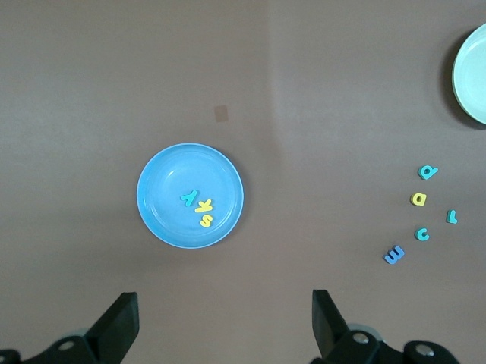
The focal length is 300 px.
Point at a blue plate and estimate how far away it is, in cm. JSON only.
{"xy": [187, 174], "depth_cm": 55.9}
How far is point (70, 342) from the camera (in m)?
0.104
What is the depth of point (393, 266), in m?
0.594
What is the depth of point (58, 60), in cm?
54.0
